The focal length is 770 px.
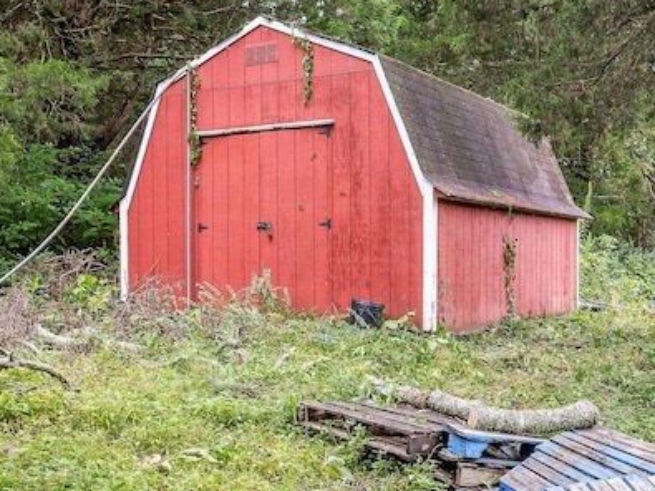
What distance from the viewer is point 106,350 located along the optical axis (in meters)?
6.36

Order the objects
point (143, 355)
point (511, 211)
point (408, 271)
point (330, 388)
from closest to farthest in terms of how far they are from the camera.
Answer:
point (330, 388) < point (143, 355) < point (408, 271) < point (511, 211)

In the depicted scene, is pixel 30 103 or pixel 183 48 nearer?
pixel 30 103

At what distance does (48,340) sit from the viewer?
6.60 meters

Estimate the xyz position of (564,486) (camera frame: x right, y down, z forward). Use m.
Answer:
(1.05, 1.07, 3.38)

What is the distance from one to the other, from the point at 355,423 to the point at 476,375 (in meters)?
2.17

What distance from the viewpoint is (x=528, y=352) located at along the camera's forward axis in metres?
7.77

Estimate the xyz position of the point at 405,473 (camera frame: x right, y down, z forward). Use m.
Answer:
(0.43, 1.23, 4.20)

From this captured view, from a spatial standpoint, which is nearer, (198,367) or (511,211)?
(198,367)

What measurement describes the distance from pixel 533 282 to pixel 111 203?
6.99 m

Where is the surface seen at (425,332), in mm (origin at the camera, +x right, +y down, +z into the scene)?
(1086, 960, 8464)

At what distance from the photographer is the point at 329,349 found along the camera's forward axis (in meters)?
7.22

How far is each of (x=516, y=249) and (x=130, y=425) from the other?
7405 mm

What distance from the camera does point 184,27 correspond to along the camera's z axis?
13564 mm

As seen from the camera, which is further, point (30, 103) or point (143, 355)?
point (30, 103)

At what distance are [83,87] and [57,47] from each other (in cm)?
203

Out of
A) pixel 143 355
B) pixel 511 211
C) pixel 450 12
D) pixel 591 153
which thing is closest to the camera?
pixel 143 355

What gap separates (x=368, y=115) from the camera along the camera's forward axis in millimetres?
8991

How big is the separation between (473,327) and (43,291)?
5.30 metres

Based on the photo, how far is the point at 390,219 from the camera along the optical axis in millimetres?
8849

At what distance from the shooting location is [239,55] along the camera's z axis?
9.86 meters

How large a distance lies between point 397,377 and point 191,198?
16.2ft

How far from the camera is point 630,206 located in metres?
18.7
